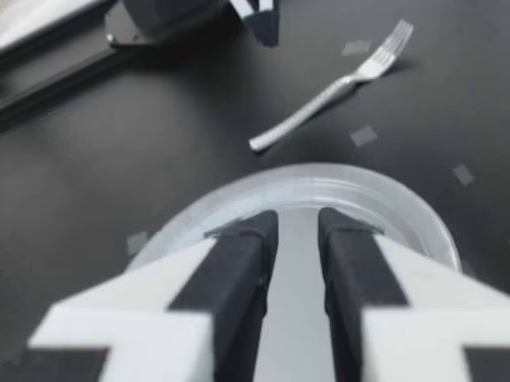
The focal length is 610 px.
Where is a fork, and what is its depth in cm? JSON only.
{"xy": [376, 66], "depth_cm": 55.8}
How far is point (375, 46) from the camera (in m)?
0.587
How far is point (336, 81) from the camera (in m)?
0.568
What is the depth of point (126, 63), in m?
0.755
